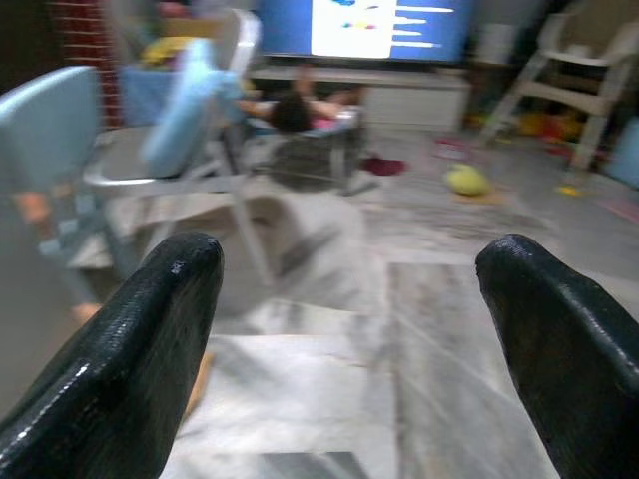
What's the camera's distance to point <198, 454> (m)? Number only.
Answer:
0.824
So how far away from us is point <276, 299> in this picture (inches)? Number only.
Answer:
46.1
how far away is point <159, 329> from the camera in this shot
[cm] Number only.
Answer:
6.4
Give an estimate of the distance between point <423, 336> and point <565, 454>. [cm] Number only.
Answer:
106.1
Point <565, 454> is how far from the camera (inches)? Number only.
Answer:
2.8
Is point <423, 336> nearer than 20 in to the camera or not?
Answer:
No
